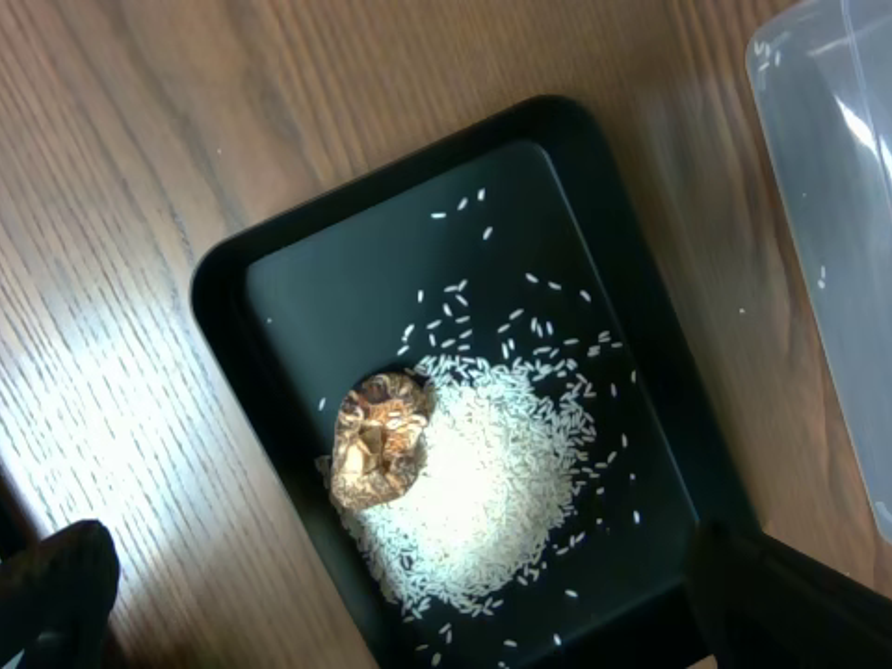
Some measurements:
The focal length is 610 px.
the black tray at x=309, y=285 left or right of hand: left
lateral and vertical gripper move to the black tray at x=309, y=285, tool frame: left by 4.3 centimeters and down by 3.2 centimeters
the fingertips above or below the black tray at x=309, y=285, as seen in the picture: below
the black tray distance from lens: 28.5 centimeters
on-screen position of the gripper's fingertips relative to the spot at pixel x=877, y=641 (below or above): above
